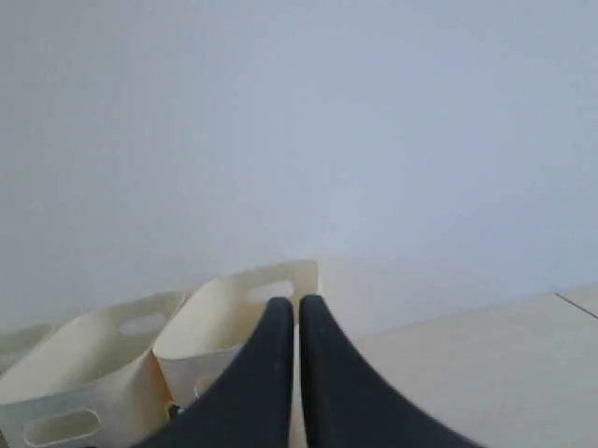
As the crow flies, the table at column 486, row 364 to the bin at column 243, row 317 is 0.34 metres.
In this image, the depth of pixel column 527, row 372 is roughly 0.53 metres.
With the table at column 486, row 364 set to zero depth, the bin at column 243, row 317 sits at 0.12 metres.
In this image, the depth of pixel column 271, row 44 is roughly 0.62 metres.
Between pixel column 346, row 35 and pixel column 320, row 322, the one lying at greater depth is pixel column 346, row 35.
